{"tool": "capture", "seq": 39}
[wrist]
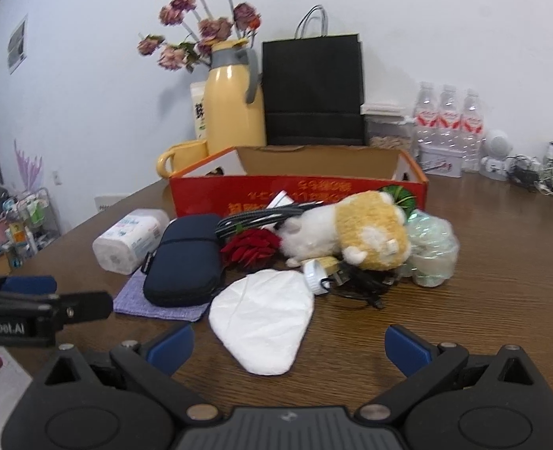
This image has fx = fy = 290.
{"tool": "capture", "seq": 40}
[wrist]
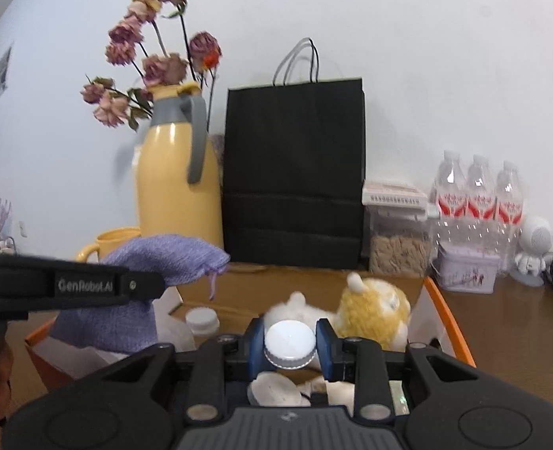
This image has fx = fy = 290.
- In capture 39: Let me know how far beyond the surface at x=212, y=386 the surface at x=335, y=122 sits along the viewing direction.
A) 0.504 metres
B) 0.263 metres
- A) 0.504 metres
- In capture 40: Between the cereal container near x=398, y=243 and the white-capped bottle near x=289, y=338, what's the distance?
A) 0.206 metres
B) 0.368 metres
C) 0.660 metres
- B) 0.368 metres
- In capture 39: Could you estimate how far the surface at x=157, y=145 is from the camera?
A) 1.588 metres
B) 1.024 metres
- B) 1.024 metres
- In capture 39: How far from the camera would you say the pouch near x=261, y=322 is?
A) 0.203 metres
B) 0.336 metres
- A) 0.203 metres
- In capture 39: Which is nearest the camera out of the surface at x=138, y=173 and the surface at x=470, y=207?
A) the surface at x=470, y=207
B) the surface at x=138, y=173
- A) the surface at x=470, y=207
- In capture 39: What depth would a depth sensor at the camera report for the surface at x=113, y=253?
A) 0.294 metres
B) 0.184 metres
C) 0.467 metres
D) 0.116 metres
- A) 0.294 metres
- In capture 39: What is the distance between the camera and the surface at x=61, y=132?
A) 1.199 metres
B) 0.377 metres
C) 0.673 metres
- A) 1.199 metres
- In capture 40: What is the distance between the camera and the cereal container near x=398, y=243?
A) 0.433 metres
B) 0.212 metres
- A) 0.433 metres
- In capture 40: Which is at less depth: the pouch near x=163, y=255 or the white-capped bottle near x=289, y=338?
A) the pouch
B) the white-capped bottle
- B) the white-capped bottle
